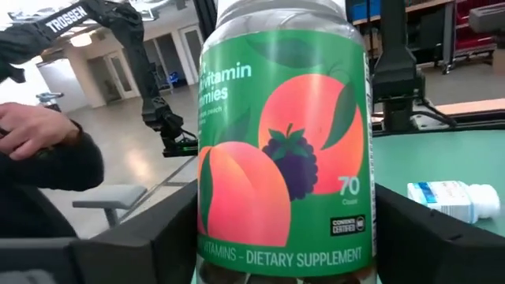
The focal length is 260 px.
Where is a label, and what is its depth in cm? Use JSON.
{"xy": [285, 158], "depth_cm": 6.9}
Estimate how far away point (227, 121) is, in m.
0.074
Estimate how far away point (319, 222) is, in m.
0.068
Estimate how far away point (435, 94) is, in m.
2.533
